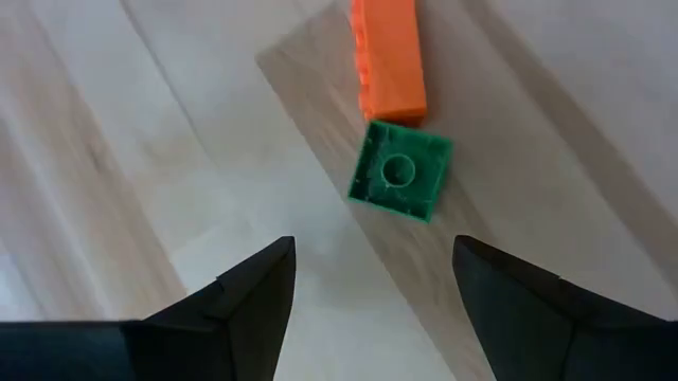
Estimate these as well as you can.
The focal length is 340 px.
Input: In this picture, how far from the camera is the ribbed orange block near column 391, row 56 in inches?
Output: 4.8 inches
Input: Report the depth value at the point at column 530, row 144. (in inches)
Output: 5.6 inches
Input: how far away is the point at column 558, row 156 from the ribbed orange block near column 391, row 56
(in inches)
Output: 3.2 inches
Input: Please determine how far apart the point at column 583, row 269 and the point at column 1, row 206 are. (in inches)
Output: 11.2 inches
Input: Looking at this photo, is the point at column 1, row 206 farther from the camera than the point at column 504, row 70? Return a boolean.
Output: true
Input: Which one's nearer, the point at column 113, row 255 or the point at column 583, row 269?
Output: the point at column 583, row 269
